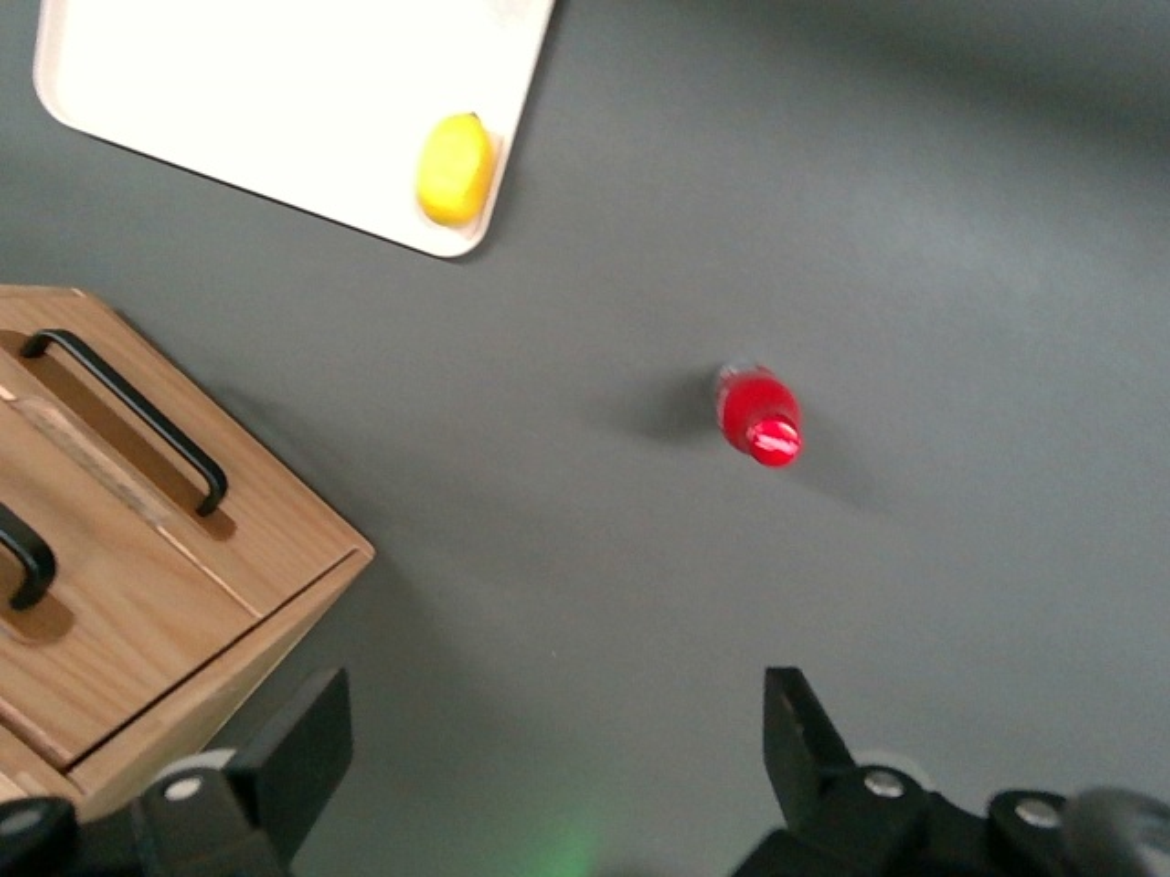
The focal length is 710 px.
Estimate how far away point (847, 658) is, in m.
0.61
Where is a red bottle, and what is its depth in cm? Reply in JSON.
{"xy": [757, 410], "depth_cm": 41.4}
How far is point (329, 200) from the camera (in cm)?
56.2
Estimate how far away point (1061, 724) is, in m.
0.60
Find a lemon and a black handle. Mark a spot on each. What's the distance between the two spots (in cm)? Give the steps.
Lemon: at (457, 165), depth ≈ 50.5 cm
Black handle: at (33, 348), depth ≈ 47.5 cm
Offset across the image ≈ 31.5 cm
Depth offset = 50.5 − 47.5 = 3.0 cm
Total distance = √(offset across the image² + depth offset²) = √(31.5² + 3.0²) = 31.6 cm
